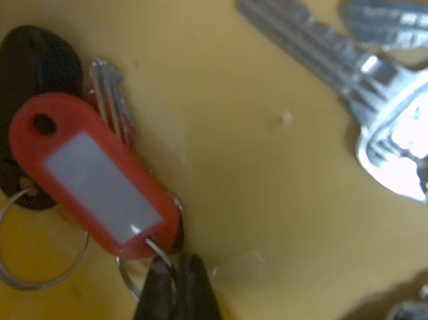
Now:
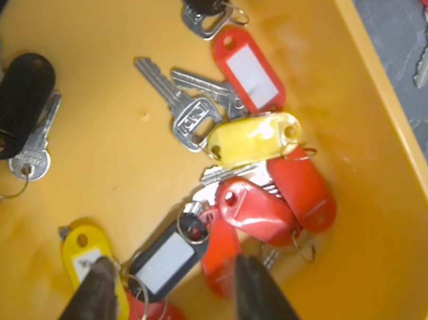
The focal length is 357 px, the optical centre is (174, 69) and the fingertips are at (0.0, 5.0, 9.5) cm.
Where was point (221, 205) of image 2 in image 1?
out of view
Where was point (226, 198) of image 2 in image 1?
out of view
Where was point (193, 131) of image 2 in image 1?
[420, 154]
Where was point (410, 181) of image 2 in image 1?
out of view
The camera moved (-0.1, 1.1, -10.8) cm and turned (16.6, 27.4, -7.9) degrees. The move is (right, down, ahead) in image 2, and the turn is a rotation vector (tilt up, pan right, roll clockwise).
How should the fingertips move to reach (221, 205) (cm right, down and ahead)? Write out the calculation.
Same point in image 1: out of view, so can't triangulate
Depth ≈ 18.1 cm
Right of the camera ≈ 2.4 cm
Down from the camera ≈ 6.5 cm
From the fingertips = (right, down, depth) − fingertips = (2.4, 6.5, 18.1) − (0.0, 5.0, 9.5) = (2.4, 1.5, 8.6) cm
Between the fingers? no
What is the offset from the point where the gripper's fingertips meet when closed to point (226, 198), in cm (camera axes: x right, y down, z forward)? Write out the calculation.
Same point in image 1: out of view, so can't triangulate
Depth ≈ 18.5 cm
Right of the camera ≈ 2.7 cm
Down from the camera ≈ 6.3 cm
From the fingertips = (right, down, depth) − fingertips = (2.7, 6.3, 18.5) − (0.0, 5.0, 9.5) = (2.7, 1.3, 9.0) cm
Between the fingers? no
